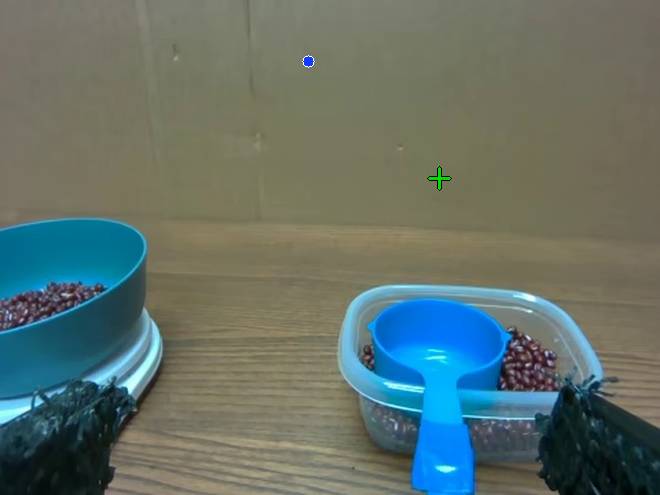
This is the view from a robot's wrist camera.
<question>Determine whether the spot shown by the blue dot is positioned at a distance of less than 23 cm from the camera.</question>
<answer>nope</answer>
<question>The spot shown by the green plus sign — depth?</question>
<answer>approximately 59.7 cm</answer>
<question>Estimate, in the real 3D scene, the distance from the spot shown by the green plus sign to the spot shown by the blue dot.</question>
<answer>approximately 22.7 cm</answer>
